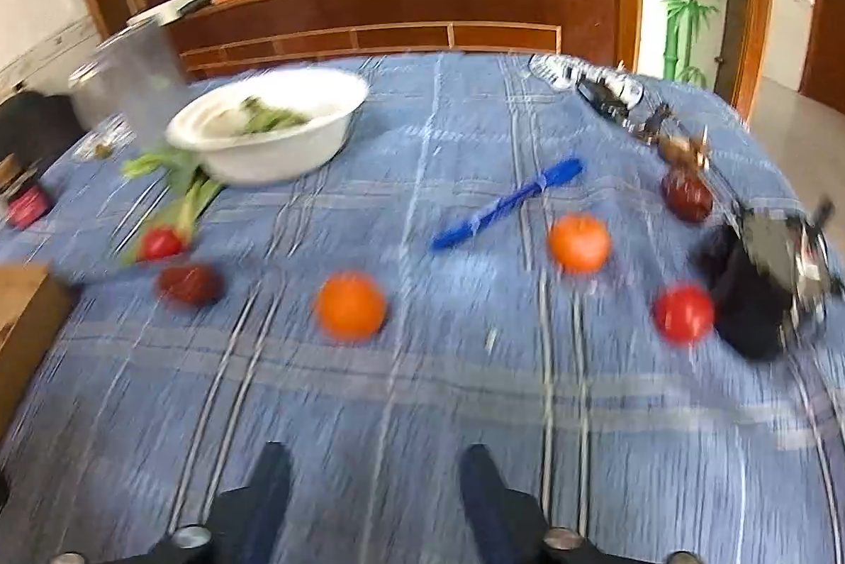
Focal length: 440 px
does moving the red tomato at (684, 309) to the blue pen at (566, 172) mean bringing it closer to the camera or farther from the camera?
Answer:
farther
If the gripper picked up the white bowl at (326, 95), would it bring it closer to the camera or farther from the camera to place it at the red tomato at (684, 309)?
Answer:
closer
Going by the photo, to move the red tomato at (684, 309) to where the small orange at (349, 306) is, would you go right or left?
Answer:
left
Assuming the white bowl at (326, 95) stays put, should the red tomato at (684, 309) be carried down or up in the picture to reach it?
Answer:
up
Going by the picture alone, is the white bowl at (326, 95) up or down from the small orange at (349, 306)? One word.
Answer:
up
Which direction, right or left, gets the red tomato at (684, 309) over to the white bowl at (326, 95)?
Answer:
left
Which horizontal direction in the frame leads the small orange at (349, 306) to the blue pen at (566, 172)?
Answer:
right
